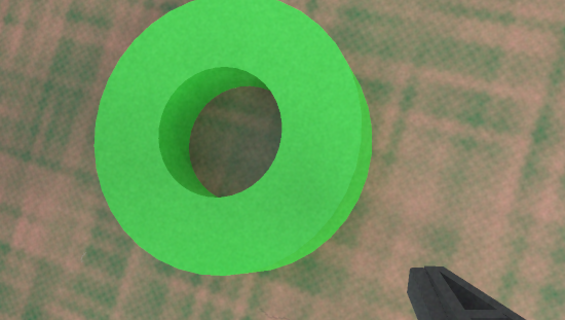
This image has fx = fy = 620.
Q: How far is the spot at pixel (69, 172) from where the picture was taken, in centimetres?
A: 18.1 centimetres
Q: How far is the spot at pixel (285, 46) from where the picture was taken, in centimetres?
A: 14.8 centimetres
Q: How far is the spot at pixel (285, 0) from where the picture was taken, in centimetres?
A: 17.0 centimetres
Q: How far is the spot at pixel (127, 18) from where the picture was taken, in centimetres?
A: 18.3 centimetres
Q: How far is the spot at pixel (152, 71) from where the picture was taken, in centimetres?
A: 15.6 centimetres
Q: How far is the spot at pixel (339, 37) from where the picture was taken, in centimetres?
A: 16.5 centimetres
